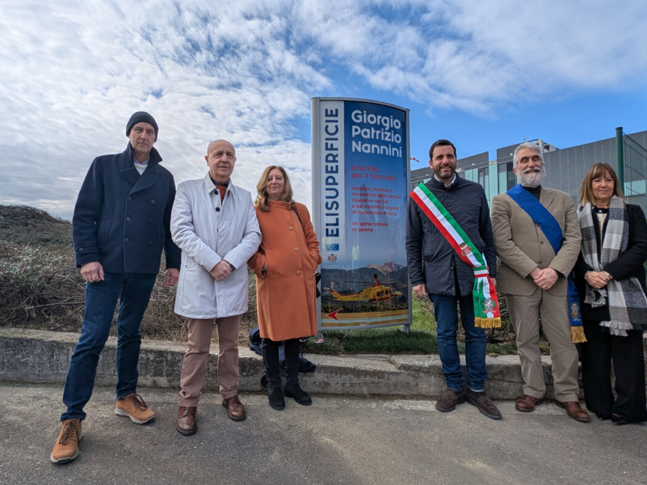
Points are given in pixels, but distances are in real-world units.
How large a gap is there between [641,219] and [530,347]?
1.42 metres

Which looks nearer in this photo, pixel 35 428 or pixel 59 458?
pixel 59 458

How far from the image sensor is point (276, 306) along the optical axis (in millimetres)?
3157

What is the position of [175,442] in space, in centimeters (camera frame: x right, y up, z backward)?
(-100, -135, -260)

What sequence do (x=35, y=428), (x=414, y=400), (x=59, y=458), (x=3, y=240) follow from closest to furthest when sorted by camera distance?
(x=59, y=458)
(x=35, y=428)
(x=414, y=400)
(x=3, y=240)

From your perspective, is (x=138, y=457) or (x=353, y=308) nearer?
(x=138, y=457)

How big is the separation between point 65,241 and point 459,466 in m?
7.53

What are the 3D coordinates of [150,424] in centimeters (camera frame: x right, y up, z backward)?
(-127, -134, -284)

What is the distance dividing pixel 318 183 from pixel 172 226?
181 centimetres

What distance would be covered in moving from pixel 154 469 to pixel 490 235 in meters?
3.06

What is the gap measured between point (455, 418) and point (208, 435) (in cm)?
189

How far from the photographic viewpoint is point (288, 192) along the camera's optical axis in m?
3.50

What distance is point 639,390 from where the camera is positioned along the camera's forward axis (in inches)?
119

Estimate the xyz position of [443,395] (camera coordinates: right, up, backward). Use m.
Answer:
(1.02, -1.30, -3.26)

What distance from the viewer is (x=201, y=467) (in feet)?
7.65

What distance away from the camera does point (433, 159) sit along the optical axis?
11.4 ft

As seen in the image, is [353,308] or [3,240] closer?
[353,308]

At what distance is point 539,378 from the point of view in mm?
3277

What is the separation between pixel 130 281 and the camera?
2.89 metres

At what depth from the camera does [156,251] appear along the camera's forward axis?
2.94m

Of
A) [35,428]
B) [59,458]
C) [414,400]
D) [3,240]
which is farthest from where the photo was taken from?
[3,240]

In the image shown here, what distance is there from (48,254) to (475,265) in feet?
18.0

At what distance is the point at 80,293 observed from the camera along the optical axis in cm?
466
